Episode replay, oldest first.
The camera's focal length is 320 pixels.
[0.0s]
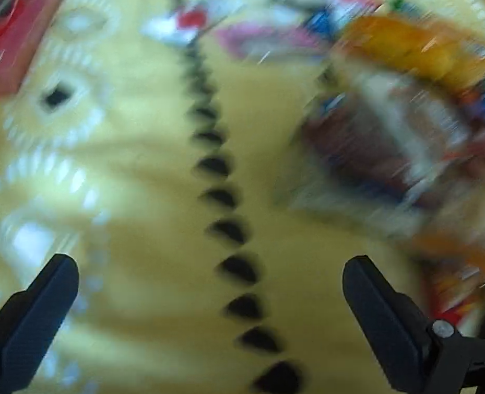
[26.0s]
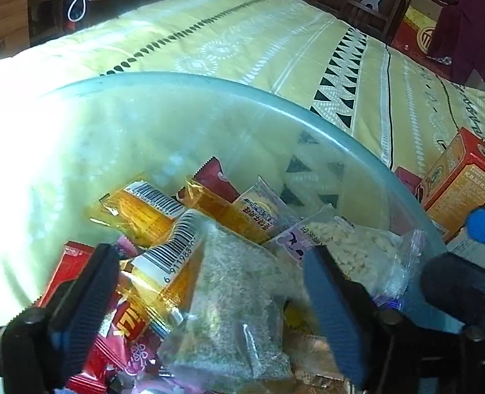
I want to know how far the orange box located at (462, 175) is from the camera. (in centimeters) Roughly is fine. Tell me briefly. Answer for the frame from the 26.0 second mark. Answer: 33 cm or so.
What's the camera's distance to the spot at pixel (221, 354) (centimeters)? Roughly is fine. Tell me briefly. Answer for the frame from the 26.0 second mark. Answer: Roughly 14 cm from the viewpoint.
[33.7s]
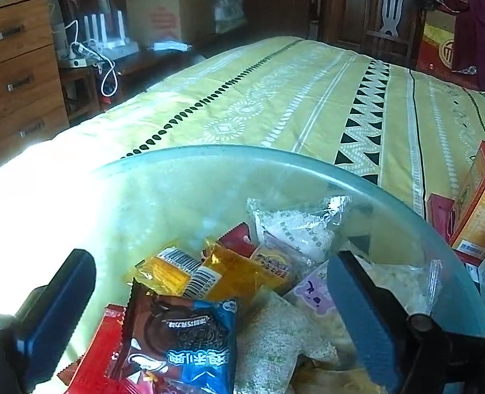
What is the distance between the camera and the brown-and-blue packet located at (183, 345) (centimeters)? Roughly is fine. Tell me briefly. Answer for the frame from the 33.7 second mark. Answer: Close to 15 cm.
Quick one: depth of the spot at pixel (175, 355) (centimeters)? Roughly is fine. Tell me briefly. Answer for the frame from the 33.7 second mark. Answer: Estimated at 15 cm.
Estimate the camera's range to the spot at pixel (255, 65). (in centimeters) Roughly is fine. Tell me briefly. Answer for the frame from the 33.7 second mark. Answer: Estimated at 87 cm.
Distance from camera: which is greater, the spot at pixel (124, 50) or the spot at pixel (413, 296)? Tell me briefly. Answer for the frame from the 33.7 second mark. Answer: The spot at pixel (124, 50) lies farther out.
